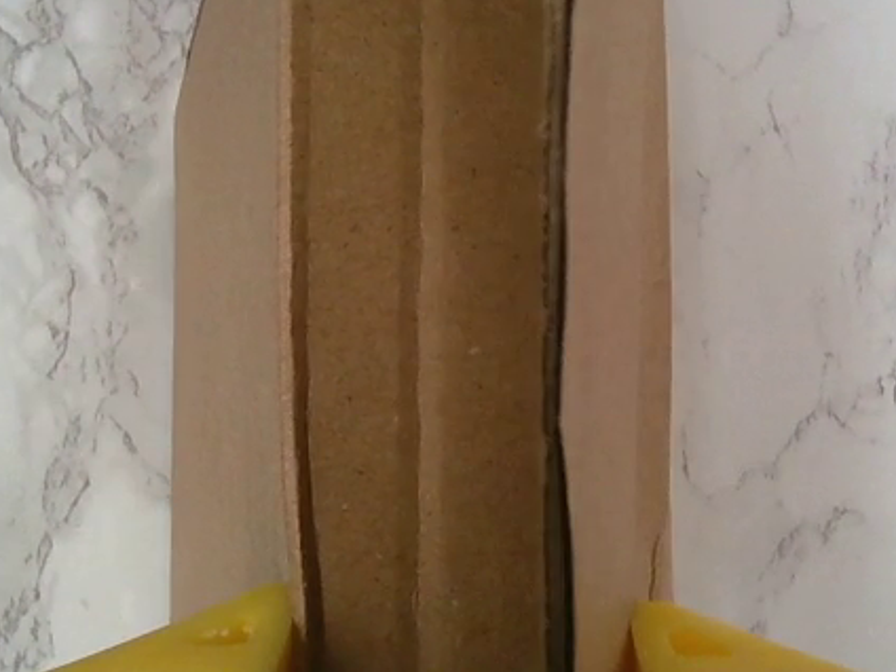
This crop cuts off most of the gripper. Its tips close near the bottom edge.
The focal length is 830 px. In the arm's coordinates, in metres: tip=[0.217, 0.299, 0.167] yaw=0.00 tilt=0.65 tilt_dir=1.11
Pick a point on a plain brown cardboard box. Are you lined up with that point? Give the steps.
Plain brown cardboard box: at (379, 290)
Going straight down, the gripper lands at: (465, 640)
Gap right in the picture ≈ -0.013 m
Gap up in the picture ≈ 0.037 m
Picture right, in the arm's axes = (cos(yaw), sin(yaw)) = (cos(0.00), sin(0.00)) = (1.000, 0.000)
Picture up, in the arm's axes = (-sin(yaw), cos(yaw)) = (0.000, 1.000)
Move = gap right × picture right + gap up × picture up = -0.013 × (1.000, 0.000) + 0.037 × (0.000, 1.000) = (-0.013, 0.037) m
New position = tip + move = (0.217, 0.299) + (-0.013, 0.037) = (0.204, 0.336) m
Length of the move = √((-0.013)² + 0.037²) = 0.039 m
Lined up (within 0.02 m)? 0.039 ≥ 0.02, so no
